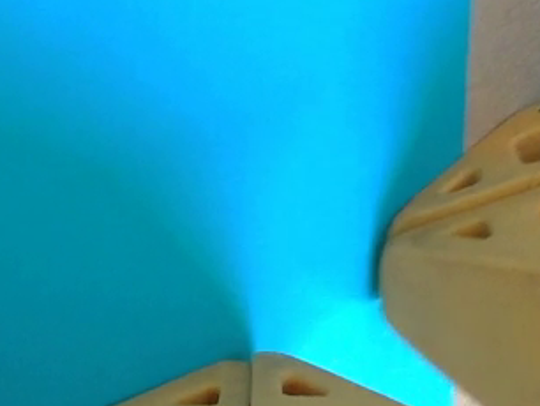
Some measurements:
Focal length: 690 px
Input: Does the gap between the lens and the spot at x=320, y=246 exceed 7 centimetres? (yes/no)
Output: yes
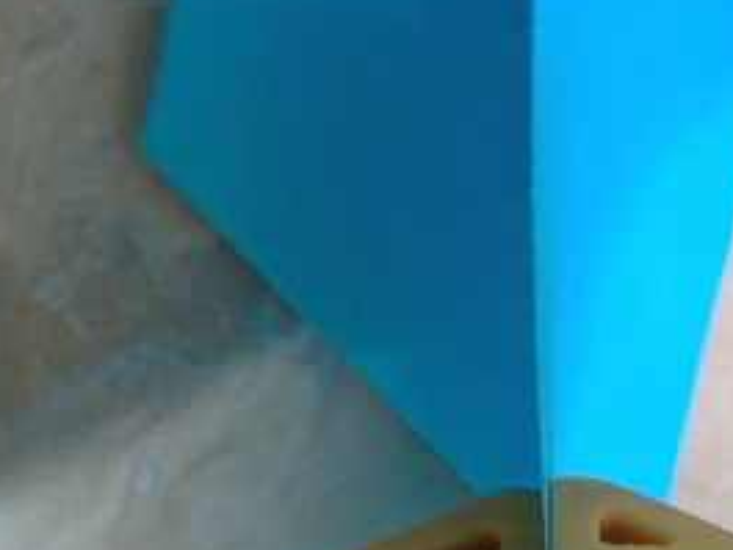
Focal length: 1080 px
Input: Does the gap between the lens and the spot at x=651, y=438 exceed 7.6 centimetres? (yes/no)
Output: yes
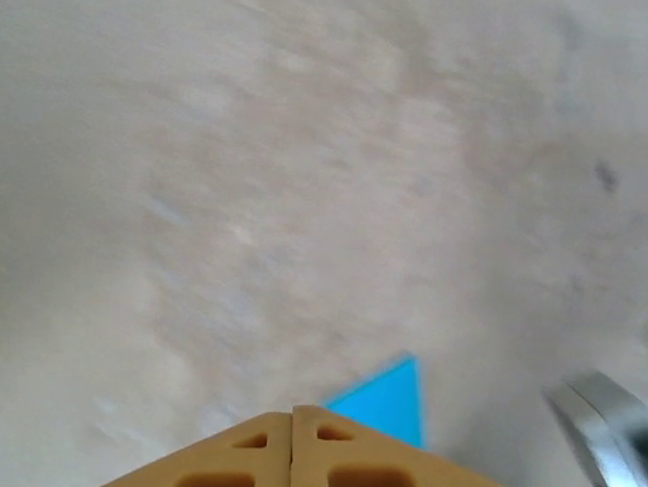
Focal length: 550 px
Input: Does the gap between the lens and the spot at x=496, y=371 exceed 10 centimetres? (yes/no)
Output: yes
